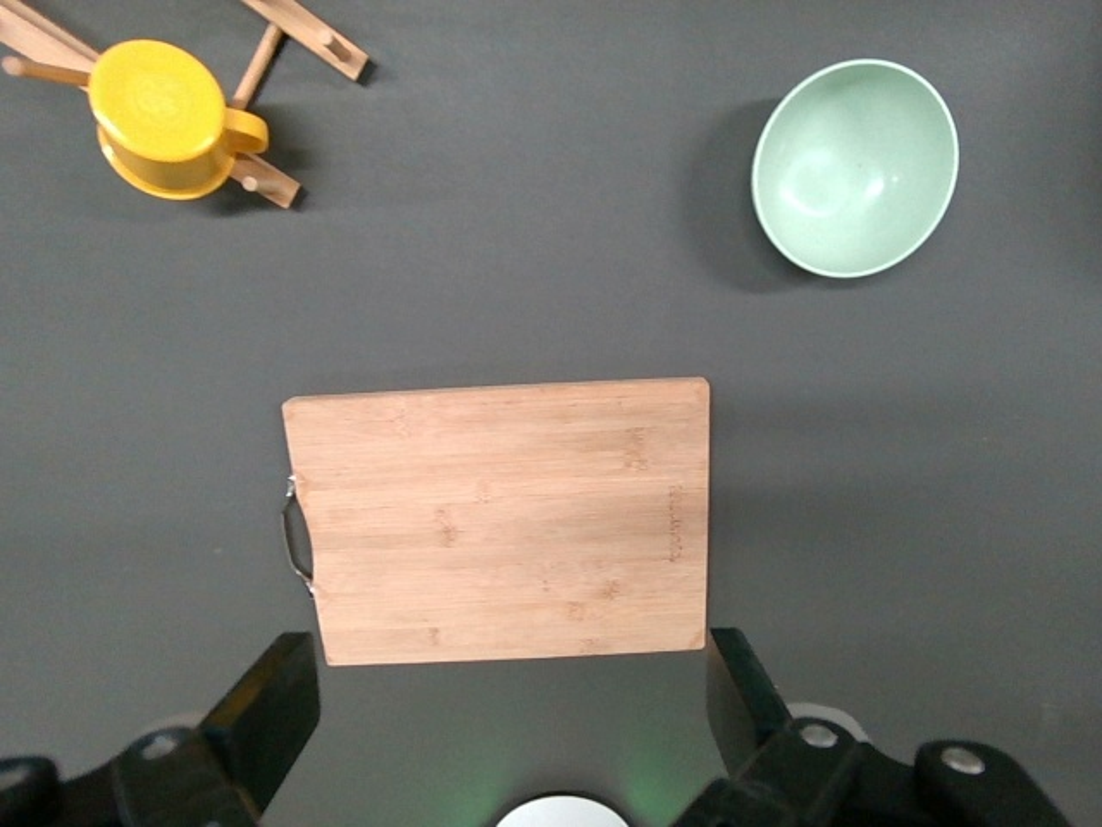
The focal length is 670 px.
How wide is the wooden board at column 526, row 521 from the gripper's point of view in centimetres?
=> Maybe 32.5 centimetres.
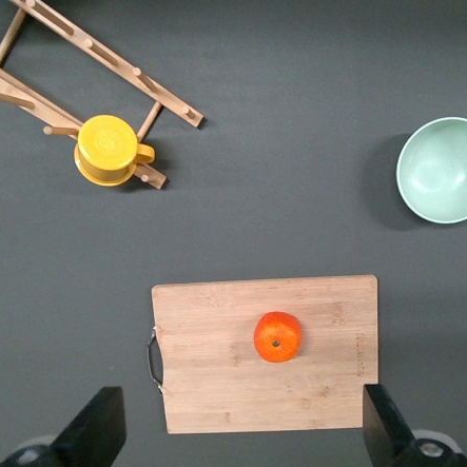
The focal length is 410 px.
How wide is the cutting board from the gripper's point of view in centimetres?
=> Maybe 32.6 centimetres.
